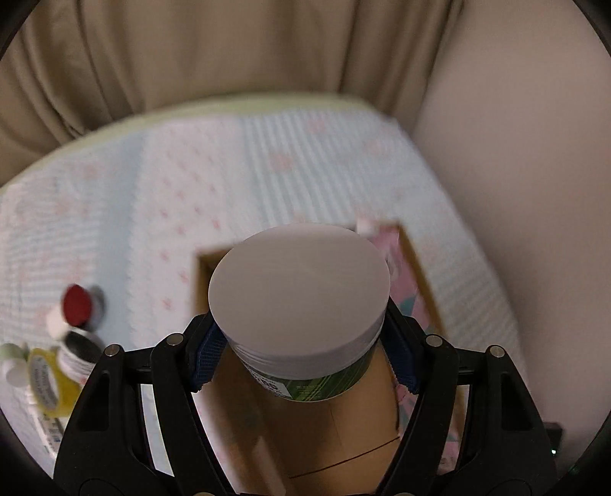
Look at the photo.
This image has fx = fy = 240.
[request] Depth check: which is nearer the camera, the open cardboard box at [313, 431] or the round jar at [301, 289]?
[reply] the round jar
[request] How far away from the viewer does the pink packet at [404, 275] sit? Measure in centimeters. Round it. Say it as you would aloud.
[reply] twenty centimetres
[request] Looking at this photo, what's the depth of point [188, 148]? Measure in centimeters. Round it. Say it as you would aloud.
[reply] thirty-six centimetres
